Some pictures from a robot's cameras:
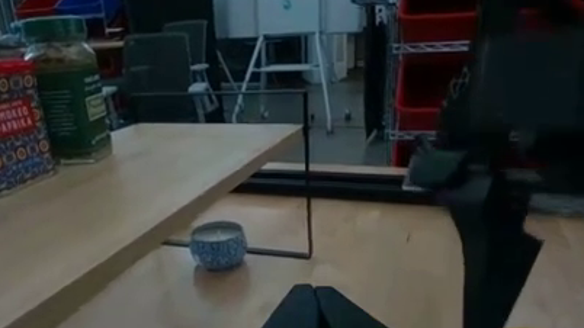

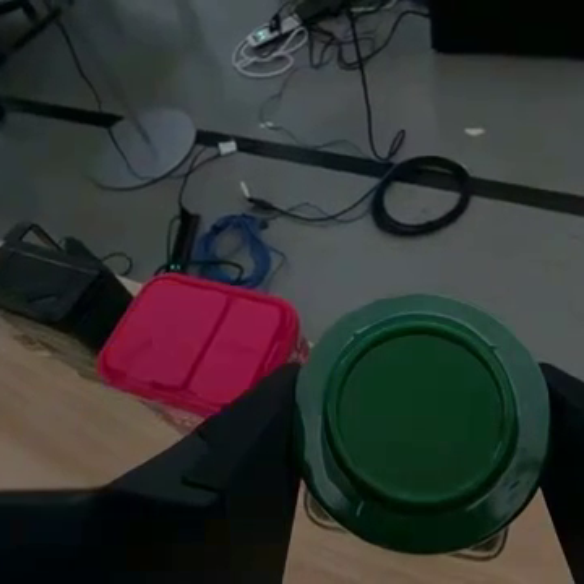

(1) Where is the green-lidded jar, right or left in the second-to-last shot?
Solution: left
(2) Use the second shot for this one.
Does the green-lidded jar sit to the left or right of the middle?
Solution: right
